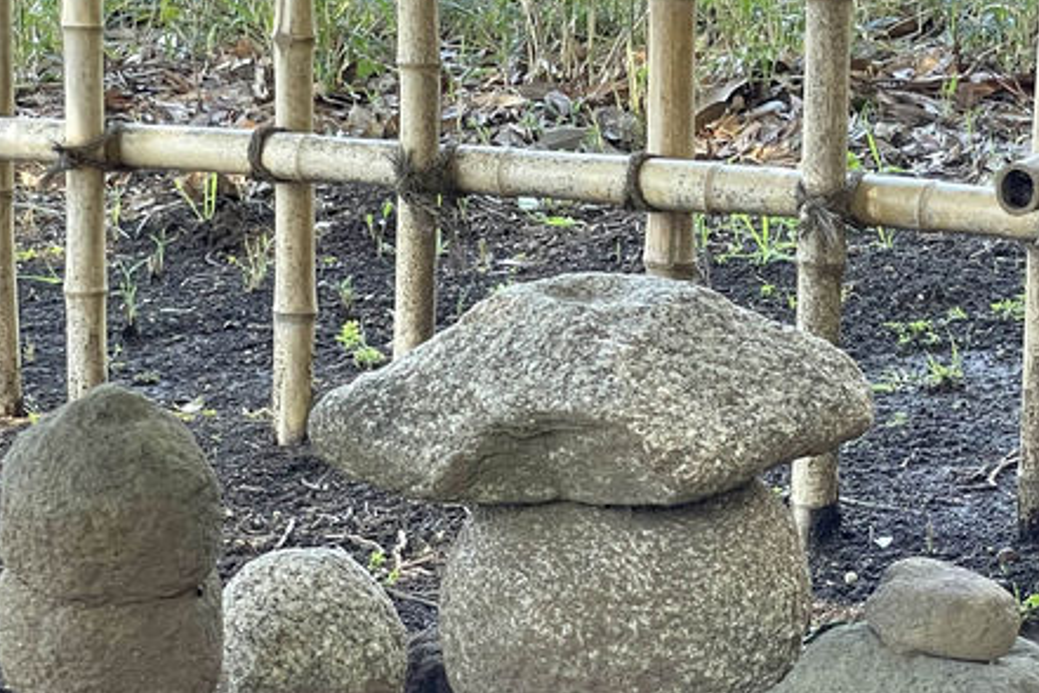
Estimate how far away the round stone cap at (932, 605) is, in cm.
199.0
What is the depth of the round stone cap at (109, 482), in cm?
212.9
